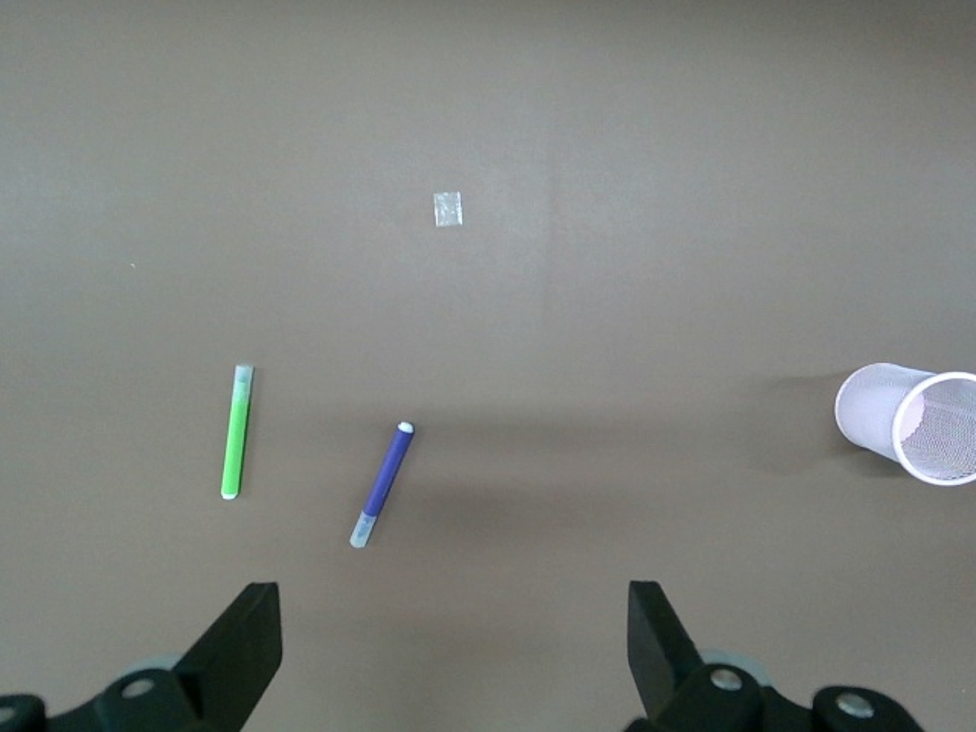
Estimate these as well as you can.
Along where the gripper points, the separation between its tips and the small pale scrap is 391 mm.
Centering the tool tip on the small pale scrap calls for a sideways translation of 30 mm to the left.
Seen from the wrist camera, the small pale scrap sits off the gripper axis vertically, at 173 mm up.
